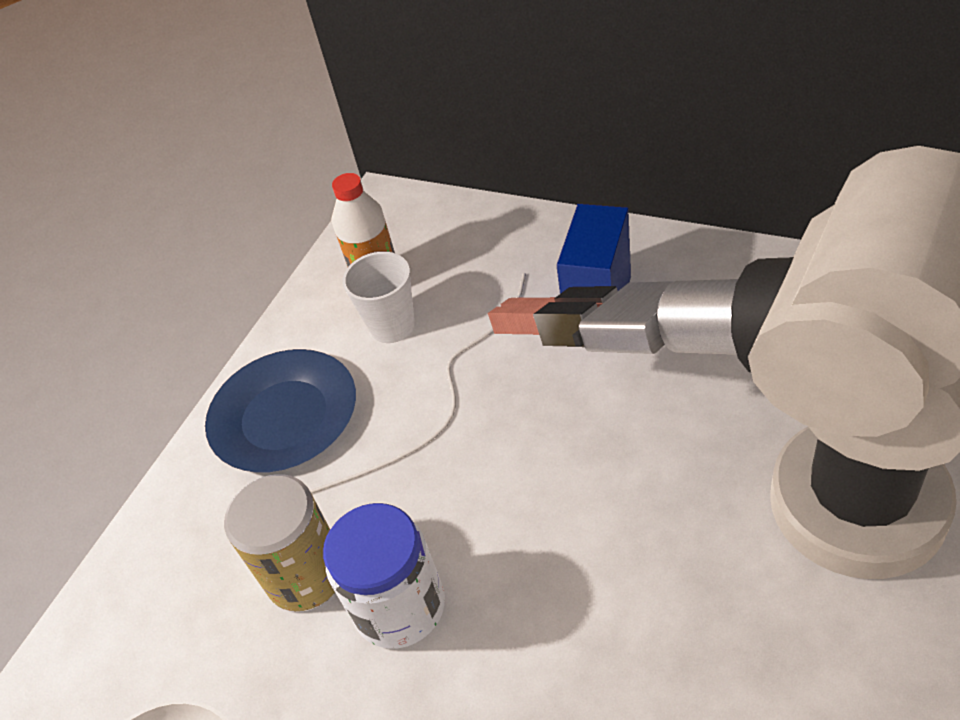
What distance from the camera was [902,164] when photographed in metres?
0.588

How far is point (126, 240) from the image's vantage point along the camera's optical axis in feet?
7.710

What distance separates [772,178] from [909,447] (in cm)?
42.0

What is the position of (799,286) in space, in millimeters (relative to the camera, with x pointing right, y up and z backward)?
(202, 47, -593)

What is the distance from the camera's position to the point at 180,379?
200.6 centimetres

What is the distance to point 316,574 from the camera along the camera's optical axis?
0.779 meters

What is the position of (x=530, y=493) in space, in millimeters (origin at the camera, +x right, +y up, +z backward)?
(46, -122, -854)

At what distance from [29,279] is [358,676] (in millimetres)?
1900

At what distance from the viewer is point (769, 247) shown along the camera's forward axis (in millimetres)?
1011

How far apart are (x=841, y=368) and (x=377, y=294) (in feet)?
1.815

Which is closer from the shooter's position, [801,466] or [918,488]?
[918,488]

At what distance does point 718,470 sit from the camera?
33.09 inches

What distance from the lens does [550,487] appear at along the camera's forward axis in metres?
0.855

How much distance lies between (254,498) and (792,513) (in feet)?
1.439

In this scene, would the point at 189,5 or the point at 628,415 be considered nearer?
the point at 628,415

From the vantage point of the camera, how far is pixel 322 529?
0.771 metres

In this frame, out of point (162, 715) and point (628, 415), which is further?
point (628, 415)

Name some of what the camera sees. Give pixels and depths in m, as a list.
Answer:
- jar (384, 575): 0.699 m
- plate (280, 410): 0.960 m
